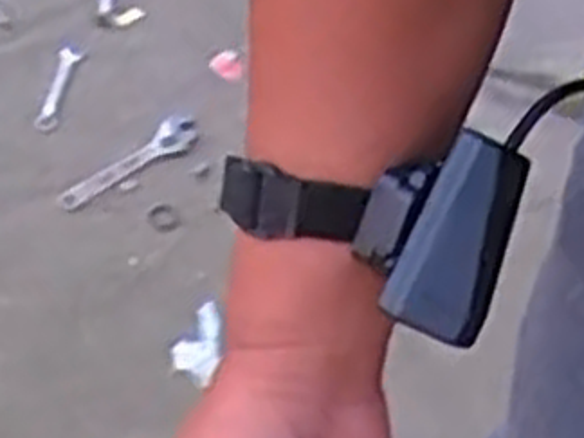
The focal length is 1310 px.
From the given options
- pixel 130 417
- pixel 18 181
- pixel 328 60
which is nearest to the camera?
pixel 328 60

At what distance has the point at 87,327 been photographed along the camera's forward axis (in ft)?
4.293

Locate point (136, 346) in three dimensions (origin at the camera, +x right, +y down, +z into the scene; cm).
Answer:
(-15.6, 12.8, 130.3)

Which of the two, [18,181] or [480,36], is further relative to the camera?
[18,181]

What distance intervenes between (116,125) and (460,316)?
1.054 metres

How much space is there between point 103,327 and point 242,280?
86.2 centimetres

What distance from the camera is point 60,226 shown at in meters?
1.366

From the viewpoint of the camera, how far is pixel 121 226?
54.20 inches

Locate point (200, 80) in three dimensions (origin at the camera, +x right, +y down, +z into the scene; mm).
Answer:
(-104, -160, 1496)

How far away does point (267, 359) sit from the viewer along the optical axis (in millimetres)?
468

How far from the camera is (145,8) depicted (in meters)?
1.560

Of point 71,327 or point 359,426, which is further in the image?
point 71,327

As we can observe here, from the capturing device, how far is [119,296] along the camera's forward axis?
1328 millimetres

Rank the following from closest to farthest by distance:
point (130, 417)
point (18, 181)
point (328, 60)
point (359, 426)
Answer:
point (328, 60) < point (359, 426) < point (130, 417) < point (18, 181)

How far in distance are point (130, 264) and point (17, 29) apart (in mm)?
351

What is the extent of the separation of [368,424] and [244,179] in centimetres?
10.6

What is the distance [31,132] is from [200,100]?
7.75 inches

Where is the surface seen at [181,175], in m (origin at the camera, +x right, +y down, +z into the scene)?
(-0.121, -0.047, 1.420)

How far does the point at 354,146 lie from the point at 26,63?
1.093 meters

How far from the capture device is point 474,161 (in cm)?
43.9

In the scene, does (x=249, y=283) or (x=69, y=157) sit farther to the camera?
(x=69, y=157)

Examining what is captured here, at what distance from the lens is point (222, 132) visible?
57.30 inches

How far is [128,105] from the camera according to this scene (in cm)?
147.2
